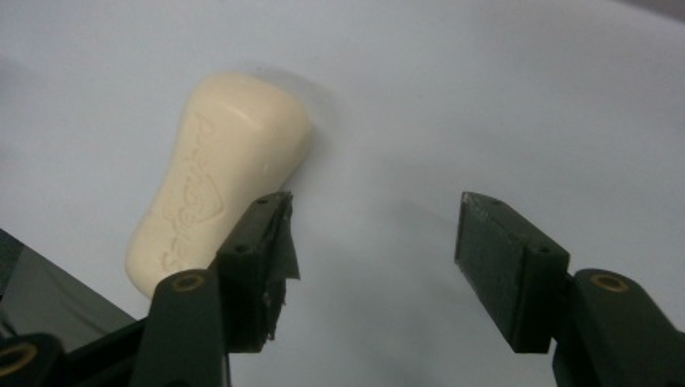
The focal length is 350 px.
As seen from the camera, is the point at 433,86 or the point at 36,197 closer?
the point at 433,86

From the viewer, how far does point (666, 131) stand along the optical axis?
115 mm

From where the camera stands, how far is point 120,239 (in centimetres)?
16.6

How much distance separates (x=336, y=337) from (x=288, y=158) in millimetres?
77

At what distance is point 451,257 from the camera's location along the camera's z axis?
132 millimetres

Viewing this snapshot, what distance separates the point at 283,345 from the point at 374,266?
53mm

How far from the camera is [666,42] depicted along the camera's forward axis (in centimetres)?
11.4

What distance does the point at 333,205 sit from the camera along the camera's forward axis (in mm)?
141

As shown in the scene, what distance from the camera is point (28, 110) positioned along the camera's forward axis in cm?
17.6

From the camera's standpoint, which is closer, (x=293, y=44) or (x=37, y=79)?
(x=293, y=44)

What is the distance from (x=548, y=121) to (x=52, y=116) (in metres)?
0.222

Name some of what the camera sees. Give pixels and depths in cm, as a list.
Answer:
- soap bar [217, 170]: 12.1 cm

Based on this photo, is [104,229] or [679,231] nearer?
[679,231]

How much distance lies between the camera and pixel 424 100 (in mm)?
132

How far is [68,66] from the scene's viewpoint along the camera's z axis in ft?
0.555

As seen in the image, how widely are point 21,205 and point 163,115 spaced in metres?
0.096

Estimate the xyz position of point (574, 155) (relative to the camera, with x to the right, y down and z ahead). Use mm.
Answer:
(81, -13, 122)

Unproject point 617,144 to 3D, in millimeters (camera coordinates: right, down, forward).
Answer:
(94, -17, 118)
